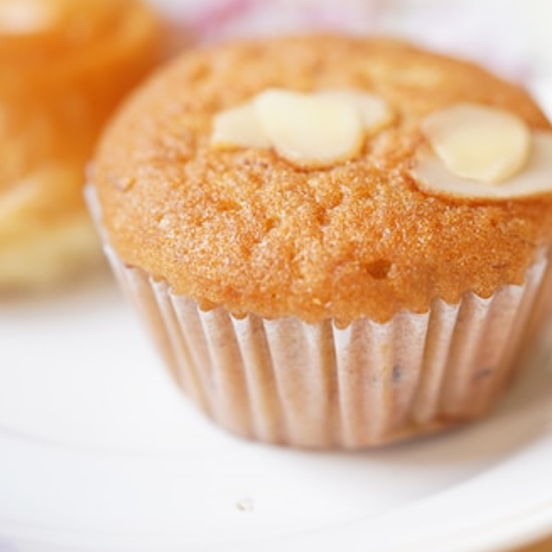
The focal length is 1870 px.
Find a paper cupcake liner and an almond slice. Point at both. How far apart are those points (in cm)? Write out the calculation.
Paper cupcake liner: at (346, 362), depth ≈ 23.2 cm
Almond slice: at (519, 186), depth ≈ 23.6 cm
Gap across the image ≈ 3.1 cm
Depth gap = 23.6 − 23.2 = 0.4 cm
Distance = √(gap across the image² + depth gap²) = √(3.1² + 0.4²) = 3.1 cm
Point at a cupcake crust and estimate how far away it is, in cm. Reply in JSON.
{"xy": [311, 211], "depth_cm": 23.1}
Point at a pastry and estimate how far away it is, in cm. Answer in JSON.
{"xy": [336, 232], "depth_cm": 22.9}
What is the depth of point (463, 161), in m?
0.24
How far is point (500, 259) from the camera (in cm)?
23.1
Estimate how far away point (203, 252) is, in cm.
22.8
